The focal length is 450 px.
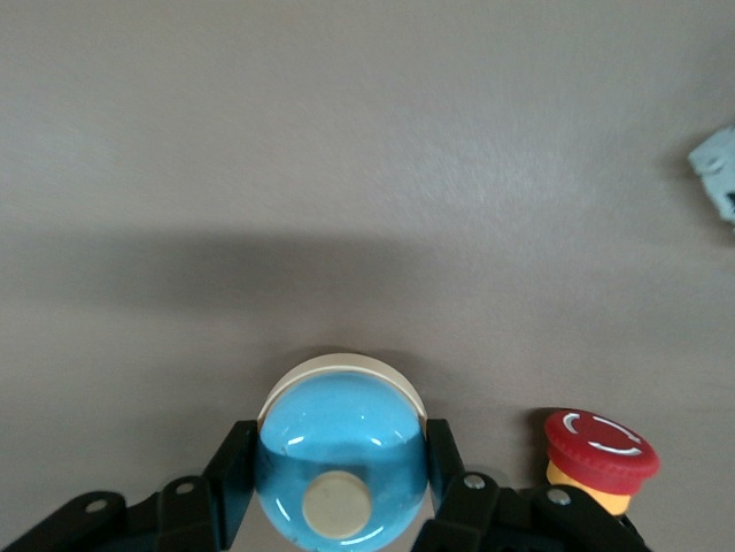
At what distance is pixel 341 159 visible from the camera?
171mm

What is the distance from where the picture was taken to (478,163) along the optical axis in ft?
0.56

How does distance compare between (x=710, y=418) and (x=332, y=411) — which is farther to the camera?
(x=710, y=418)

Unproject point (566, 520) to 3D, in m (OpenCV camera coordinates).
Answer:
(0.043, 0.053, 0.096)

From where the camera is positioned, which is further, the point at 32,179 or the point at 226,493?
the point at 32,179

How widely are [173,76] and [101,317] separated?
0.10 metres

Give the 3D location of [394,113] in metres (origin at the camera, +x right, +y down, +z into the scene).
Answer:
(0.009, -0.062, 0.168)

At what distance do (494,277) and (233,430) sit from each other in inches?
4.37

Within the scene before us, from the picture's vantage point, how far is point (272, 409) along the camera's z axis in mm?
140

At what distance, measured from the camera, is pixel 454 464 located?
124mm

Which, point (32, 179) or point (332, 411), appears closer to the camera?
point (332, 411)

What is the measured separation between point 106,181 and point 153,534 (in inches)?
5.20

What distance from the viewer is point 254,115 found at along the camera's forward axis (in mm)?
170

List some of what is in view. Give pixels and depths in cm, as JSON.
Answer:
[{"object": "blue bell", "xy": [341, 453], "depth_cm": 12.6}]

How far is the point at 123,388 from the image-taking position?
18.3cm

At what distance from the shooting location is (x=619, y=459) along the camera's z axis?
0.15 meters

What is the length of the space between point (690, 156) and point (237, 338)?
0.617ft

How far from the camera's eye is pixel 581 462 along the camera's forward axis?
0.15m
